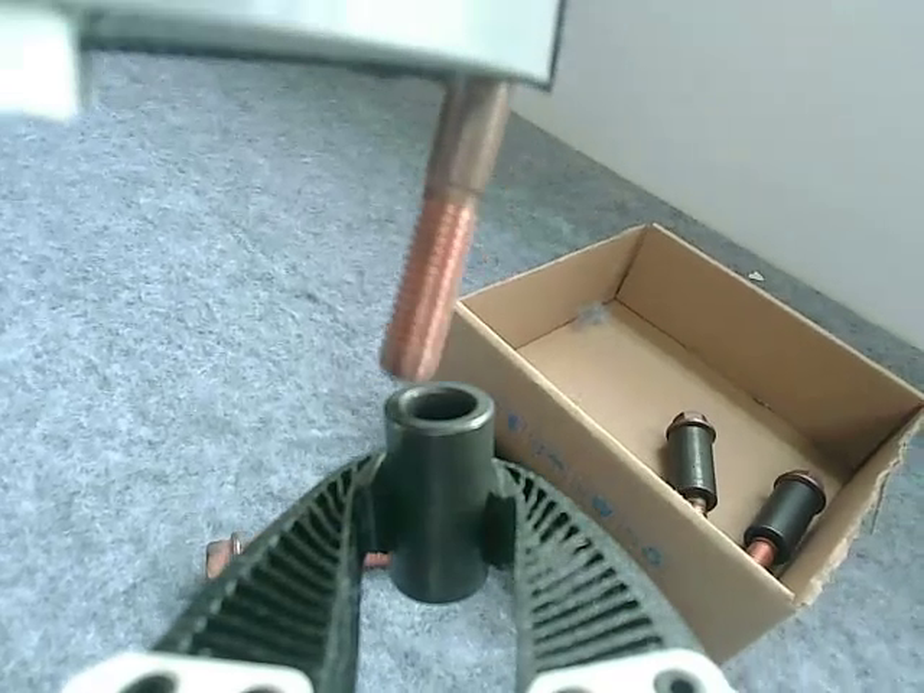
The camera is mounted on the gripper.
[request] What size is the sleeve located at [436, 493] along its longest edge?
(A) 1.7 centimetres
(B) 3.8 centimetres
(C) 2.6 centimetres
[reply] B
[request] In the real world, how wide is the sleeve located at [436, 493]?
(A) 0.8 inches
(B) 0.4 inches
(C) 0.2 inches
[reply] A
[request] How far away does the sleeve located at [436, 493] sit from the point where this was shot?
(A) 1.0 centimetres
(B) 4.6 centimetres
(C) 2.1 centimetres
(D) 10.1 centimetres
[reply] D
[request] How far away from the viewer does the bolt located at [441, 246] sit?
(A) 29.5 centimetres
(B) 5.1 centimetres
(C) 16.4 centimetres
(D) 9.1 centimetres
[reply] D
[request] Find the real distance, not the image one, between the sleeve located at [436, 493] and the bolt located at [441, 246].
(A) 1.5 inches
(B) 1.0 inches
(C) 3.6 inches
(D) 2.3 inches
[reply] A
